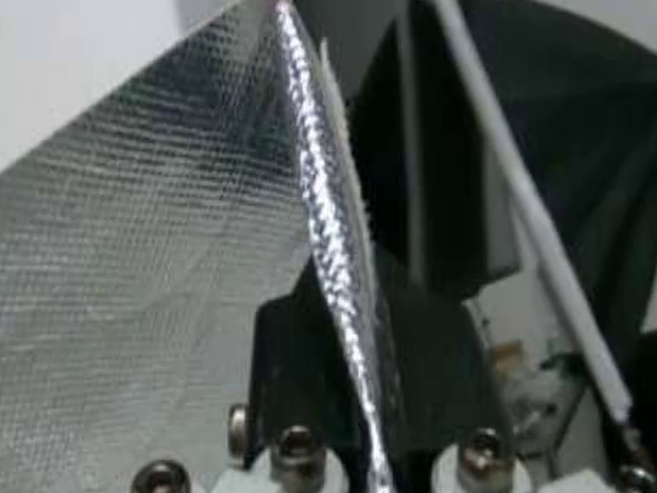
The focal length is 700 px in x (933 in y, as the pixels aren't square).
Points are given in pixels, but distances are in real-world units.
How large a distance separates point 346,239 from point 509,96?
3.858 ft

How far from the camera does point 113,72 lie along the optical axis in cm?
101.2

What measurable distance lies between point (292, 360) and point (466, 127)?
1.221 m

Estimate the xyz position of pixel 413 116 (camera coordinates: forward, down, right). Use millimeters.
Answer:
(1156, -161, 139)

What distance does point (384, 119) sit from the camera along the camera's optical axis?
1.073 m

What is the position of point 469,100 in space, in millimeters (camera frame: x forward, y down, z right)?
(1303, -202, 259)

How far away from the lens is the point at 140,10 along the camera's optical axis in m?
0.992

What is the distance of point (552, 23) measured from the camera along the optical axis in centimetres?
127.4

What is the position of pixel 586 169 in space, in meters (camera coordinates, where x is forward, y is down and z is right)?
(1.233, -0.101, 0.448)

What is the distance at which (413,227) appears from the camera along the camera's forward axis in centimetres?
111.8

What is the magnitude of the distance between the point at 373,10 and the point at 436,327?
983 millimetres

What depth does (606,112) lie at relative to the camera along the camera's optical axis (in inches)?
49.56

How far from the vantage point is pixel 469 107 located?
131.5 cm

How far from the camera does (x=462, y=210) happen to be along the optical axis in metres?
1.249

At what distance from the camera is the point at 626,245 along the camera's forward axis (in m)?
1.214
